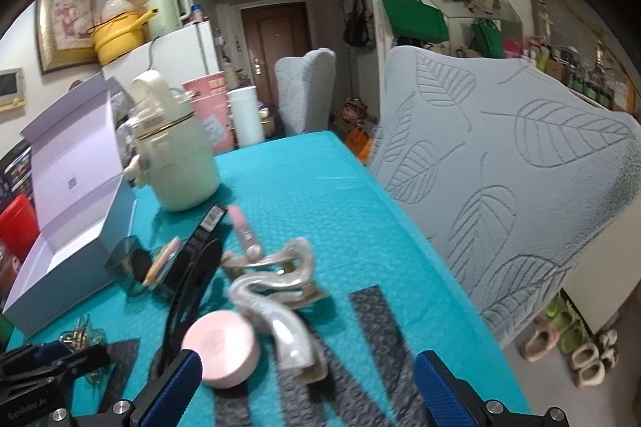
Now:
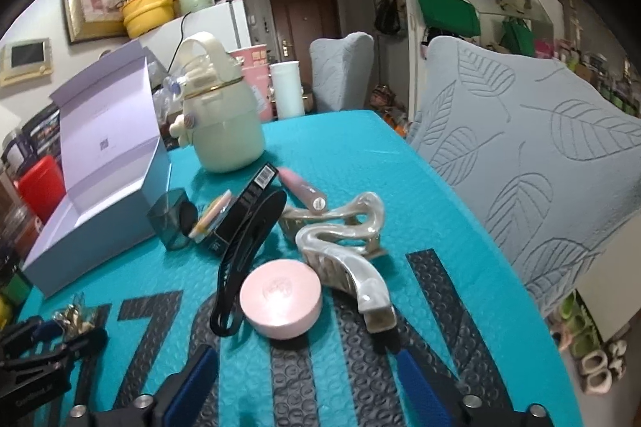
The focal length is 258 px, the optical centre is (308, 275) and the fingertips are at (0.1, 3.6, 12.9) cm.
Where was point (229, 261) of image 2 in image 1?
[174, 312]
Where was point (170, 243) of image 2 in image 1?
[130, 288]
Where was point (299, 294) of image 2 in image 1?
[233, 347]
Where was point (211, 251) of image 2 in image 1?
[163, 299]
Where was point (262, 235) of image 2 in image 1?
[204, 283]
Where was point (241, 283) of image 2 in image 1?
[183, 335]
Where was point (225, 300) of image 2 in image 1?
[171, 352]
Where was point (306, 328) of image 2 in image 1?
[243, 378]
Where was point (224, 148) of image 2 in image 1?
[178, 187]
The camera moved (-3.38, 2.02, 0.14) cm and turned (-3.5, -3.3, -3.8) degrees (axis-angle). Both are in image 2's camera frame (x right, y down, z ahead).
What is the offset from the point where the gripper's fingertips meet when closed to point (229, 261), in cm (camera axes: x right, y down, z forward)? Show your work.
In image 1: (174, 312)
Lens distortion: too large to triangulate
Depth by eye ≈ 17.9 cm
Right of the camera ≈ -5.7 cm
Down from the camera ≈ -1.0 cm
Offset = (right, down, depth) - fingertips = (-5.7, -1.0, 17.9) - (0.1, 3.6, 12.9) = (-5.8, -4.6, 5.0) cm
Would closing now pinch that exact spot? no
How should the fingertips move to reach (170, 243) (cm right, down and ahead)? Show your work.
In image 1: (130, 288)
Lens distortion: too large to triangulate
Depth by eye ≈ 21.3 cm
Right of the camera ≈ -12.8 cm
Down from the camera ≈ -3.0 cm
Offset = (right, down, depth) - fingertips = (-12.8, -3.0, 21.3) - (0.1, 3.6, 12.9) = (-12.9, -6.6, 8.4) cm
Would closing now pinch that exact spot? no
